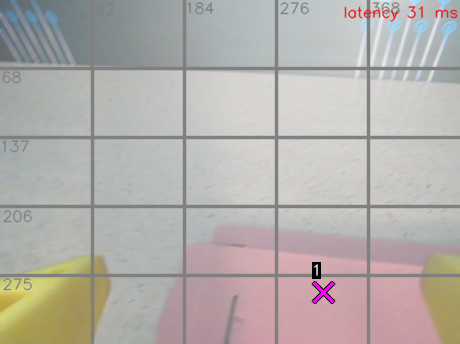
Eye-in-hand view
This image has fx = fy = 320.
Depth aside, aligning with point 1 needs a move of 5.3 centimeters to the right and 15.6 centimeters down.
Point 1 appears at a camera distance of 27.2 centimeters.
